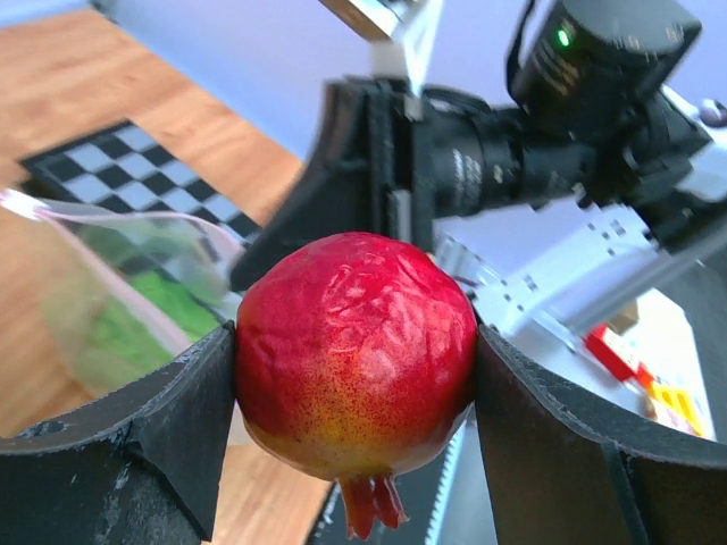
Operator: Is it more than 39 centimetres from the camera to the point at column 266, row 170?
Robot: Yep
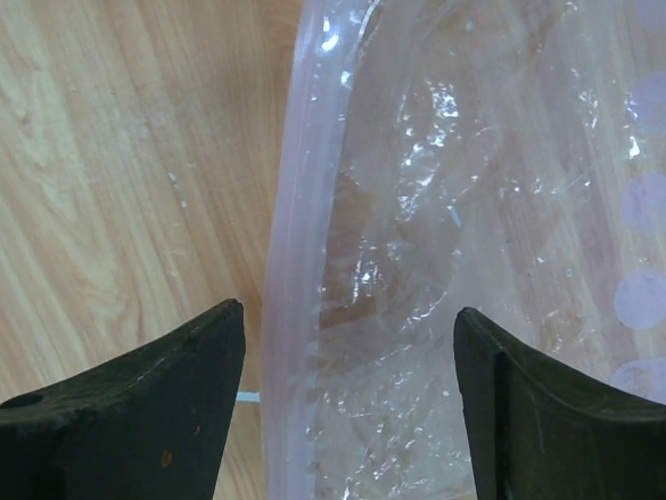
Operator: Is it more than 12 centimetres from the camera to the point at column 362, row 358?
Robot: Yep
